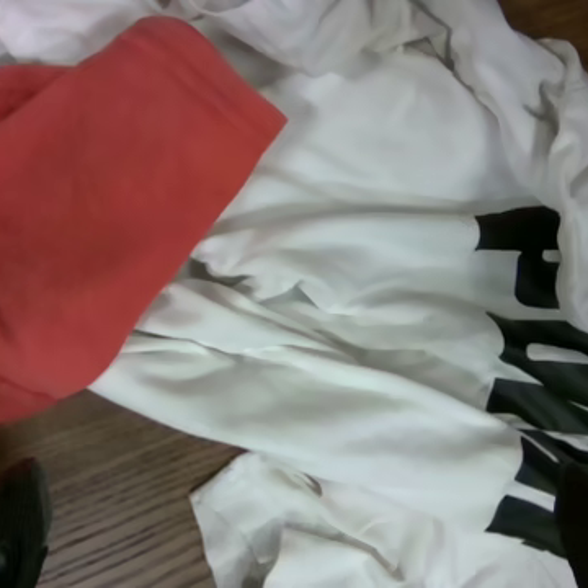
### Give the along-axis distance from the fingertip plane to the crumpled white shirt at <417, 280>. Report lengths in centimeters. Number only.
13.3

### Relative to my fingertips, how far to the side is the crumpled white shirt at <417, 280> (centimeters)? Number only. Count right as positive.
4.3

